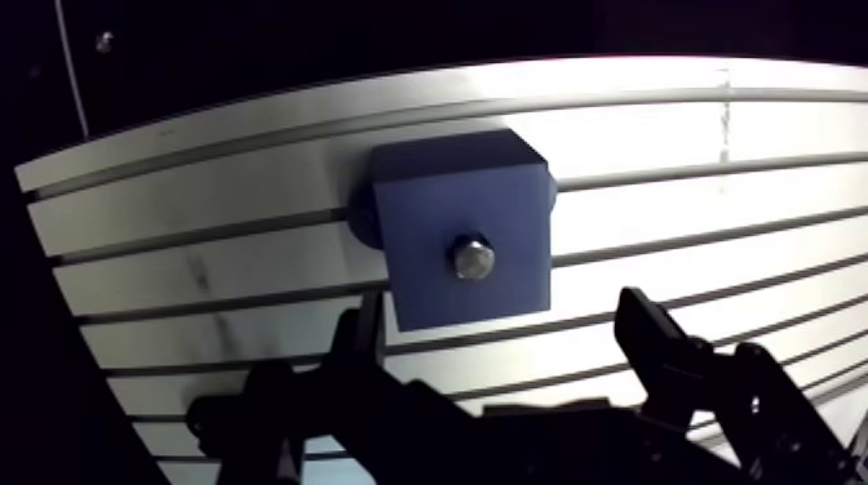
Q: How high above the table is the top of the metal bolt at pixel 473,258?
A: Approximately 7.9 cm
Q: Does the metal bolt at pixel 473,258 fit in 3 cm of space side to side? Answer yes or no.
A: Yes
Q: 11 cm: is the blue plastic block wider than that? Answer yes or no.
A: No
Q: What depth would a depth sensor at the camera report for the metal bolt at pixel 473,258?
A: Approximately 21.1 cm
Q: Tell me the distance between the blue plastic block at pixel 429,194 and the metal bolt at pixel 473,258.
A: Approximately 3.3 cm
